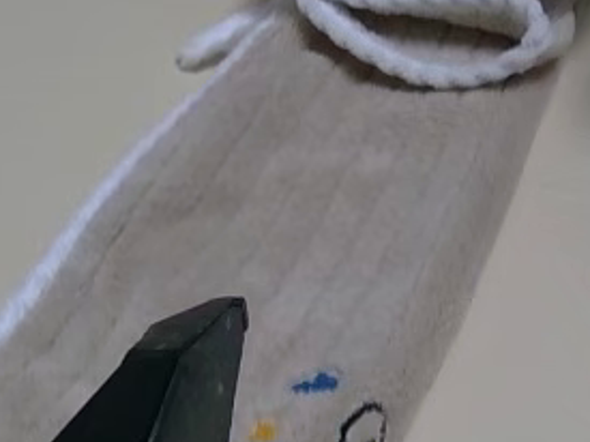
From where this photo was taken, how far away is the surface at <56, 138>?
0.323m from the camera.

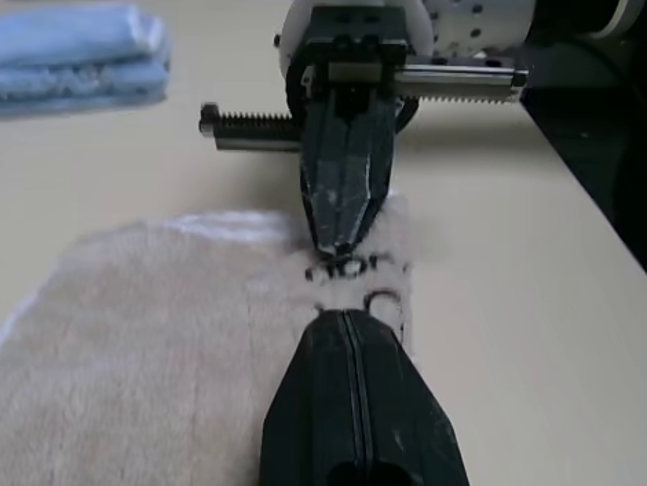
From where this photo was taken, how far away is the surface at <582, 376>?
0.231m from the camera.

